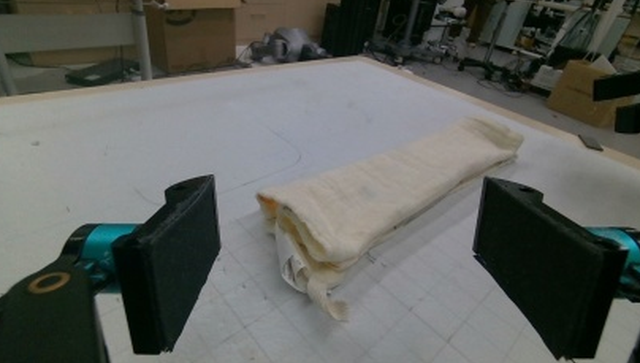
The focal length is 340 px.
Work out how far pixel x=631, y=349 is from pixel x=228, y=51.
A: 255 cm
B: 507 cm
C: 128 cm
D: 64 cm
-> A
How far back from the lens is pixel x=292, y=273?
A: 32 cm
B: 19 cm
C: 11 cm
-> B
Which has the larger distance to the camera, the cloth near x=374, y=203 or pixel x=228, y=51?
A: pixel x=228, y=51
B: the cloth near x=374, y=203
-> A
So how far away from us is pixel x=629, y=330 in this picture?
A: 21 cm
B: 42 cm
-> A
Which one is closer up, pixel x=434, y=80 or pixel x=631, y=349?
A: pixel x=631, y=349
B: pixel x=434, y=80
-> A
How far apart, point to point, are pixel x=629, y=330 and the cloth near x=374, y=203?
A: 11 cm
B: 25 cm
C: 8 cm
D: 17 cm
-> D
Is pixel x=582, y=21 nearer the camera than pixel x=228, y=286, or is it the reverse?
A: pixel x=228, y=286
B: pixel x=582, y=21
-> A
